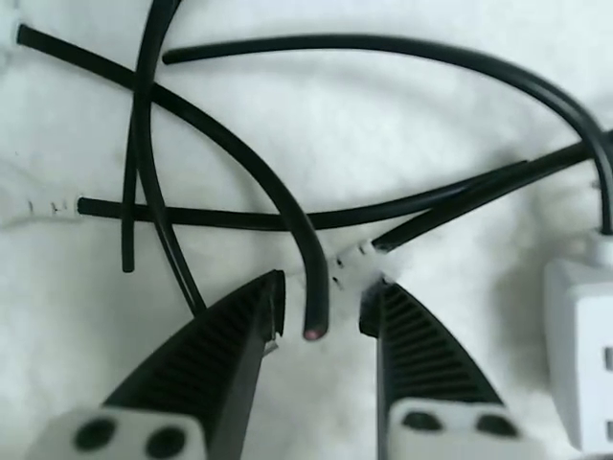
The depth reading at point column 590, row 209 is 12.2 cm.
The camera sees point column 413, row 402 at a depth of 8.0 cm.
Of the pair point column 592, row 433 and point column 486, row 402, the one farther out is point column 592, row 433.
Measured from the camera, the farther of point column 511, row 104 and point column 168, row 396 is point column 511, row 104.
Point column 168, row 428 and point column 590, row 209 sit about 12.0 cm from each other.
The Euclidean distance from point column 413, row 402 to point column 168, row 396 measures 4.6 cm.
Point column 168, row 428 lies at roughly 7.1 cm from the camera.
